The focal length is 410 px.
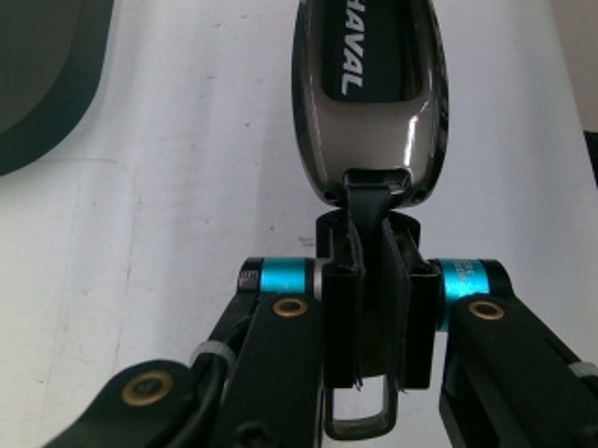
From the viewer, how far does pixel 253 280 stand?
77mm

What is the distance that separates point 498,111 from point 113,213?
23.8cm

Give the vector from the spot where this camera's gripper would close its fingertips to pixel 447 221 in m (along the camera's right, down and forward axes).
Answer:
(0.066, -0.009, 0.109)

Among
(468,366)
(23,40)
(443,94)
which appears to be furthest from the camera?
(23,40)

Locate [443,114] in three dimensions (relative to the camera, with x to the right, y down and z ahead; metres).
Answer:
(0.034, -0.026, 0.093)

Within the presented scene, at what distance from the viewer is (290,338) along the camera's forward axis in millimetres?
62

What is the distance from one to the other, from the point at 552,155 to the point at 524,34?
0.09 m

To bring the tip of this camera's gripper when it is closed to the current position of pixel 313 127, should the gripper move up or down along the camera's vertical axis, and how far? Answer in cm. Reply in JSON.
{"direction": "up", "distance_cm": 3.0}

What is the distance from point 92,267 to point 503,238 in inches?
9.08

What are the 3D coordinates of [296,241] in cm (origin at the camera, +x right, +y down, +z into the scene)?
(-0.1, 1.0, 22.8)

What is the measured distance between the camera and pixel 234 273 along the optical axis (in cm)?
22.7

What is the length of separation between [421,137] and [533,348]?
0.170 feet

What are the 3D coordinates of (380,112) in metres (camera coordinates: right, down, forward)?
(0.019, -0.026, 0.093)

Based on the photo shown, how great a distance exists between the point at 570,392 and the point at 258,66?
10.10 inches

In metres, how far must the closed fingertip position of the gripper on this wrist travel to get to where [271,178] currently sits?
0.14

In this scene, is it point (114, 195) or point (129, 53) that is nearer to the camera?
point (114, 195)

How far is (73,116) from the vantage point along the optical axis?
0.859 ft

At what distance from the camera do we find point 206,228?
236mm

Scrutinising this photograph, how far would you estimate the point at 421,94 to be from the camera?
0.306ft

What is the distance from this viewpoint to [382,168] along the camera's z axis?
9.2cm

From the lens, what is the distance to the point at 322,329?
6.4cm

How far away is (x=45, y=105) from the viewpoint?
241 mm

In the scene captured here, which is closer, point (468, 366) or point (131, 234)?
point (468, 366)

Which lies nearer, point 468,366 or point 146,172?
point 468,366

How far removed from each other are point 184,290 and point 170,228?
1.46 inches

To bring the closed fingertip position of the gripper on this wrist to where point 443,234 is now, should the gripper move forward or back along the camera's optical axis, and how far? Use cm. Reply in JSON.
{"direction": "forward", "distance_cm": 10.7}

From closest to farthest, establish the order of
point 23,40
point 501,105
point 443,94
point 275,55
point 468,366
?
point 468,366 → point 443,94 → point 501,105 → point 275,55 → point 23,40
